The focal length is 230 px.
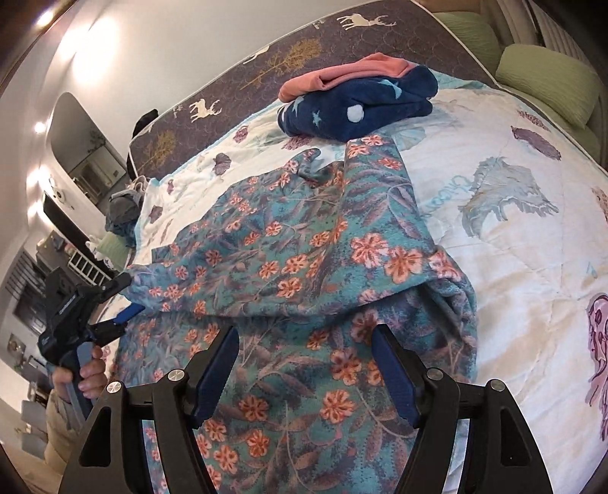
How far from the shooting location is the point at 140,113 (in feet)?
3.493

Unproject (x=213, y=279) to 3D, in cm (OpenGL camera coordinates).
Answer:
(-8.9, -1.2, -21.5)

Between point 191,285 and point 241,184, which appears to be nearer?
point 191,285

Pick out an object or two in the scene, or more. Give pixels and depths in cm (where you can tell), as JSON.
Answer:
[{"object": "white patterned quilt", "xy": [532, 236]}, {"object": "folded navy star garment", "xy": [357, 106], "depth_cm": 25.6}]

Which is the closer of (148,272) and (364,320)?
(364,320)

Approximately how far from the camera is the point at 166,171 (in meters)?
1.107

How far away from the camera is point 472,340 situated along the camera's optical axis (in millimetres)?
82

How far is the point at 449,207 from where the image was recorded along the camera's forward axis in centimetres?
14.7

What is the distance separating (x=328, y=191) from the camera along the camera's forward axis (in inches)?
8.18

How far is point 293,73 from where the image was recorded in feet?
2.454

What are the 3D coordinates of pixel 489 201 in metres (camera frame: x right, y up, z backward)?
(0.141, 0.051, -0.134)

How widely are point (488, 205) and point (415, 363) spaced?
138 millimetres

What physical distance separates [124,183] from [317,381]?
4.114 metres

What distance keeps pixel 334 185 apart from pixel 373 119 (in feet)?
0.536

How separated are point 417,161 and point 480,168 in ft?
0.220

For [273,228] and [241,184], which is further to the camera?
[241,184]

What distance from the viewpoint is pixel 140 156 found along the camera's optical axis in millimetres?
1120

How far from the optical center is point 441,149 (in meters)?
0.200
